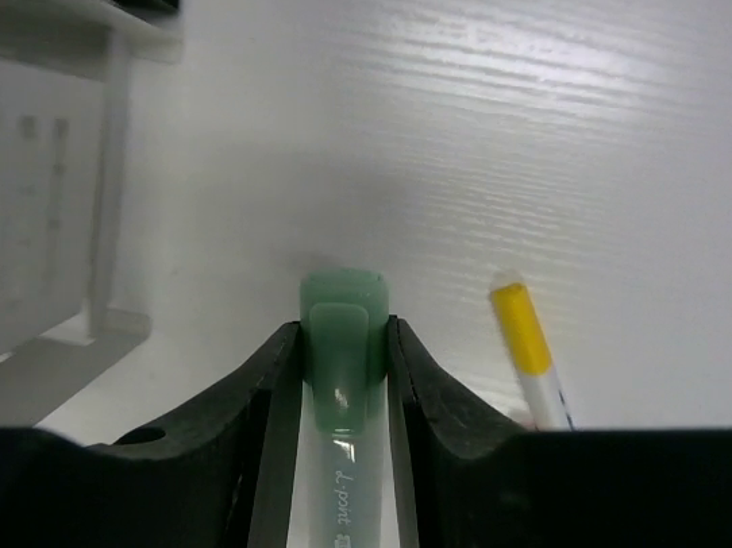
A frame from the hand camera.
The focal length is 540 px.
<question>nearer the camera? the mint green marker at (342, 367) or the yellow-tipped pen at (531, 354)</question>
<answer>the mint green marker</answer>
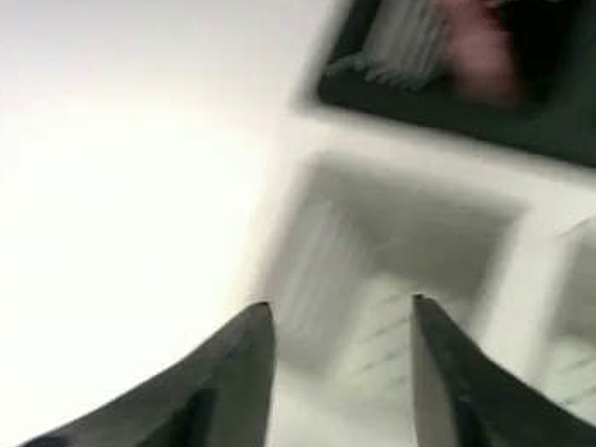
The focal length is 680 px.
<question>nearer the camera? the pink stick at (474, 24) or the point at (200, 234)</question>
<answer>the pink stick at (474, 24)</answer>
